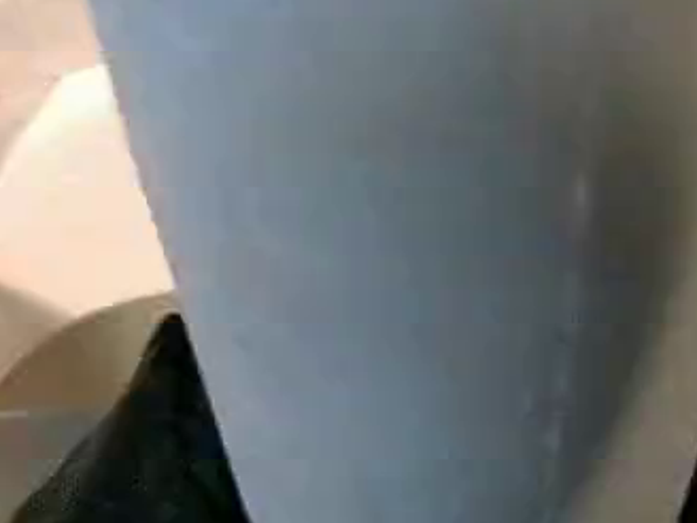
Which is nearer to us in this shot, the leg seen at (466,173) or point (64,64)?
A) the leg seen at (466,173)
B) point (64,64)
A
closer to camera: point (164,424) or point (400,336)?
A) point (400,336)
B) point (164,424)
A
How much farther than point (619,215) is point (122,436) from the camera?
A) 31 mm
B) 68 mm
A
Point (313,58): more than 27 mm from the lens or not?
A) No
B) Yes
B
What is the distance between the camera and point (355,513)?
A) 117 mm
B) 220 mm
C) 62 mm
C
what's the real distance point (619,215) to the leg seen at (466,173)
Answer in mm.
9 mm
